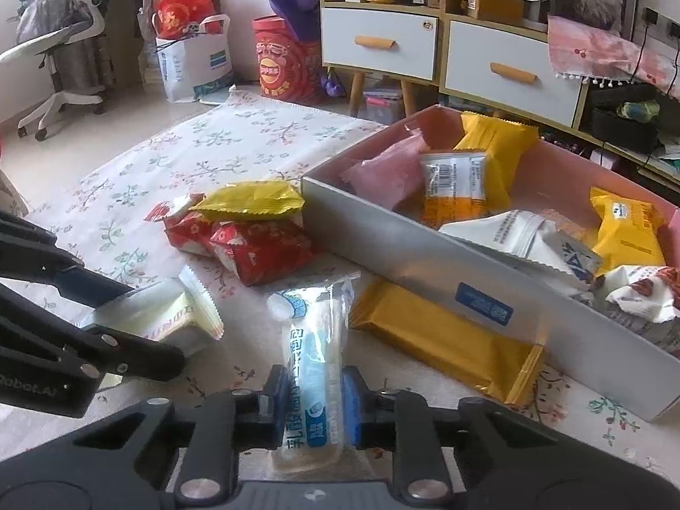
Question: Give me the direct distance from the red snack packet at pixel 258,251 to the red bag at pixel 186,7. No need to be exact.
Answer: Approx. 156 centimetres.

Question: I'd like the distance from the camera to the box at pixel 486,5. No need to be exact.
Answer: Approx. 71 centimetres.

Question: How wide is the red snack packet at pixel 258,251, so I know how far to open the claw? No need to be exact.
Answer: Approx. 3 centimetres.

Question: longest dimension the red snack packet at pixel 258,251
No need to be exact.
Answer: Approx. 6 centimetres.

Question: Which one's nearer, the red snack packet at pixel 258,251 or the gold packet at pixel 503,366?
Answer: The gold packet.

